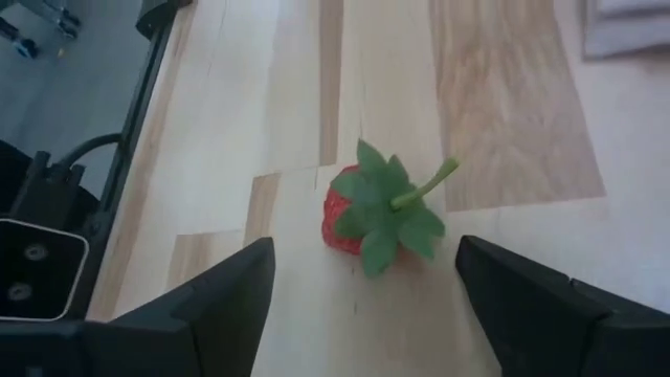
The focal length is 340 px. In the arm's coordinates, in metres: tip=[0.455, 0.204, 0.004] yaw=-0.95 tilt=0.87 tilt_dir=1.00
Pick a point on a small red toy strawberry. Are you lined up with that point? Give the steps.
Small red toy strawberry: pixel (380, 220)
Where the gripper would land, going straight down: (369, 248)
Offset right in the image ≈ 0.004 m
Offset up in the image ≈ 0.009 m
Image right, in the arm's axes = (cos(yaw), sin(yaw)) = (cos(-0.95), sin(-0.95)) = (0.582, -0.813)
Image up, in the arm's axes = (-sin(yaw), cos(yaw)) = (0.813, 0.582)
Move = offset right × image right + offset up × image up = 0.004 × (0.582, -0.813) + 0.009 × (0.813, 0.582) = (0.010, 0.002) m
Target = tip + move = (0.455, 0.204) + (0.010, 0.002) = (0.465, 0.206) m
Length of the move = √(0.010² + 0.002²) = 0.010 m
Lined up (within 0.02 m)? 0.010 < 0.02, so yes
